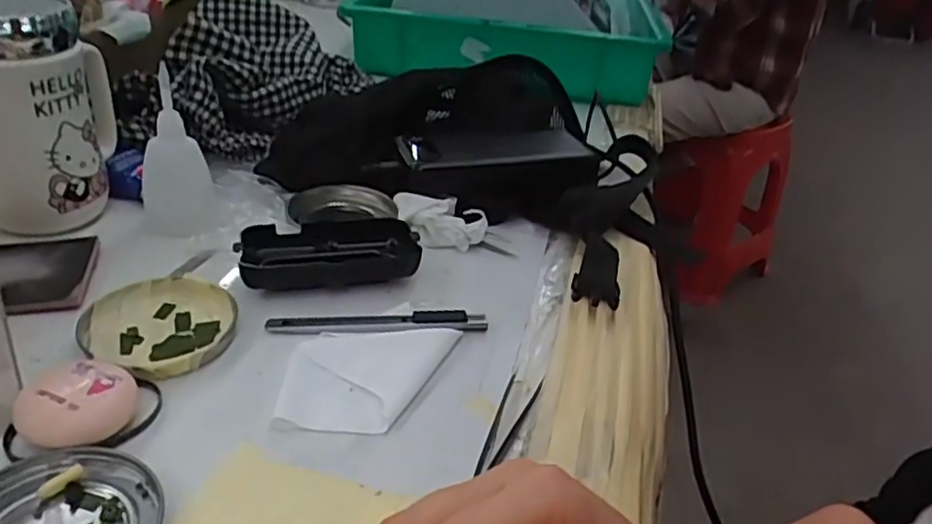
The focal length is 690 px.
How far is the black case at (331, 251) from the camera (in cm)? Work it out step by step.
Endpoints: (239, 260), (422, 250)
True size ≈ 11.7 cm
Apparent size = √((422 − 239)² + (260 − 250)²) = 183 px
Distance from the camera = focal length × true size ÷ apparent size = 690 × 11.7 ÷ 183 = 44.1 cm
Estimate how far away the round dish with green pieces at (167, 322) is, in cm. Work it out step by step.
Endpoints: (77, 342), (238, 307)
True size ≈ 9.1 cm
Apparent size = √((238 − 77)² + (342 − 307)²) = 165 px
Distance from the camera = focal length × true size ÷ apparent size = 690 × 9.1 ÷ 165 = 38.1 cm
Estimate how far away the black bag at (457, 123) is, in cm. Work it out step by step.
Endpoints: (255, 174), (579, 121)
True size ≈ 27.7 cm
Apparent size = √((579 − 255)² + (174 − 121)²) = 328 px
Distance from the camera = focal length × true size ÷ apparent size = 690 × 27.7 ÷ 328 = 58.3 cm
